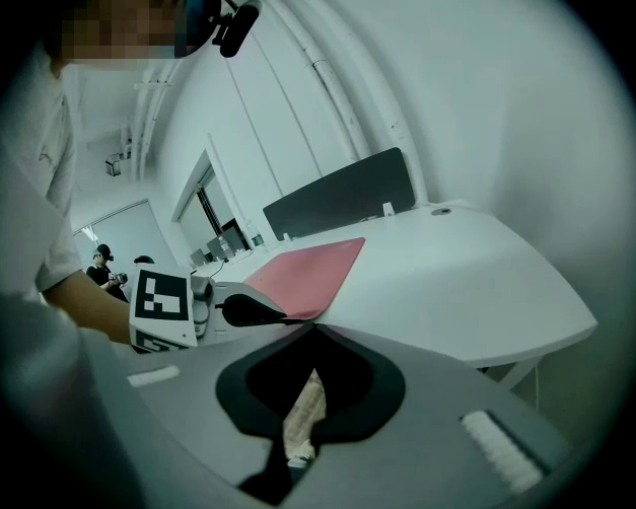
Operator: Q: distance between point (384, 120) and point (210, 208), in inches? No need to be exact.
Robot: 78 inches.
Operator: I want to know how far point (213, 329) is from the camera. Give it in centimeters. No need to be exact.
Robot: 15 centimeters.
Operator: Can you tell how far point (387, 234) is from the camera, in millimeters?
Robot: 447 millimeters.
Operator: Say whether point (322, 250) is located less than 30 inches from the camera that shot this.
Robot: Yes.
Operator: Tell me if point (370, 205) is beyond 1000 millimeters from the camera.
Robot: No.
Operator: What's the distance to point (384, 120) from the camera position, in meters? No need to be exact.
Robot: 0.45 meters.
